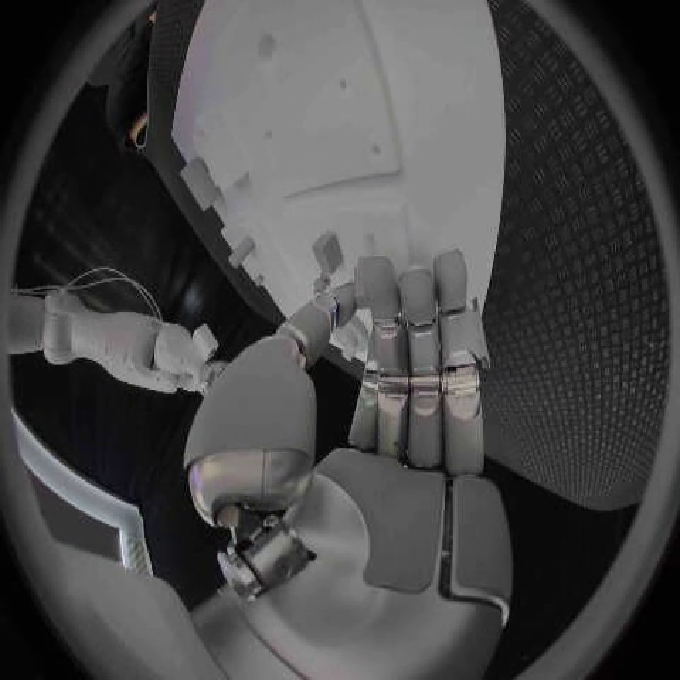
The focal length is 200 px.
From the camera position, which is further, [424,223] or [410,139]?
[424,223]

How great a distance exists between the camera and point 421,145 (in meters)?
0.07

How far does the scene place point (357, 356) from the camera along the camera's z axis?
30.8cm

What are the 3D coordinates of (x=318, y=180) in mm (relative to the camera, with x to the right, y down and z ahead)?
(-17, -85, 110)

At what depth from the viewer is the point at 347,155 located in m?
0.09

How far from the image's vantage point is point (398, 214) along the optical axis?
97mm

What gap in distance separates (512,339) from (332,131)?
0.518ft

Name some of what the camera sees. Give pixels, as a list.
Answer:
- board [369,115]

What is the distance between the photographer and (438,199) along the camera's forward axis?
0.266 ft

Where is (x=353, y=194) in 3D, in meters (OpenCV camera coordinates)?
(0.006, -0.076, 0.111)

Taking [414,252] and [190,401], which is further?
[190,401]

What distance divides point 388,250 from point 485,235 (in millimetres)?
59

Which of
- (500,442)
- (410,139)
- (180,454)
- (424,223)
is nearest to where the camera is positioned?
(410,139)

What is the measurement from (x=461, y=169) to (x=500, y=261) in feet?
0.16

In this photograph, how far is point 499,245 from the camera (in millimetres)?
79

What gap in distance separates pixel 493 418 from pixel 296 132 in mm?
288

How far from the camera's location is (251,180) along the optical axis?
154 mm

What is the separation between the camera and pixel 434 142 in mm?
63
